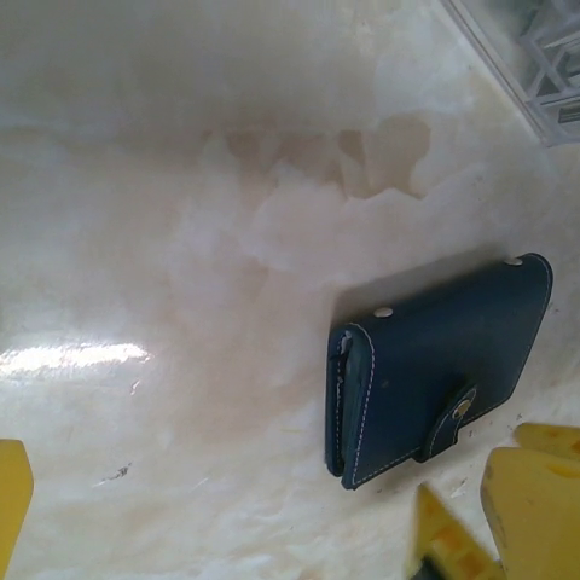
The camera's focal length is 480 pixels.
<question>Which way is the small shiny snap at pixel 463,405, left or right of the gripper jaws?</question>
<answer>right</answer>
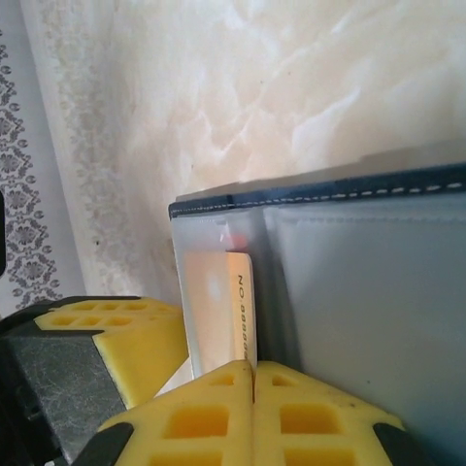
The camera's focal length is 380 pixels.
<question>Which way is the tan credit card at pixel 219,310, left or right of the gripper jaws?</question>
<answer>left</answer>
